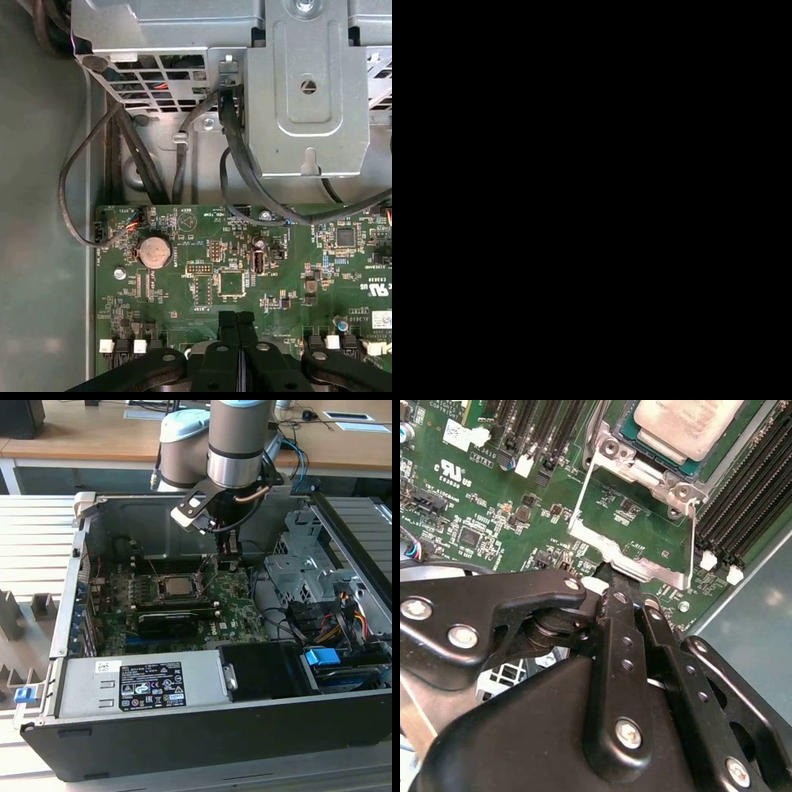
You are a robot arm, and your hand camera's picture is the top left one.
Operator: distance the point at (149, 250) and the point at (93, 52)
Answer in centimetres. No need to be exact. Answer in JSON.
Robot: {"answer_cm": 12}
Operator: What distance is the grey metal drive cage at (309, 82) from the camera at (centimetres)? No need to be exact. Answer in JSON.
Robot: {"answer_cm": 13}
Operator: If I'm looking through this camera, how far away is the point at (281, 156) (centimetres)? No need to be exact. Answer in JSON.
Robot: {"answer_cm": 13}
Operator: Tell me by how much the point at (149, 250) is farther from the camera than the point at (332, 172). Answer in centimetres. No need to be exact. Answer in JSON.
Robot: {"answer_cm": 8}
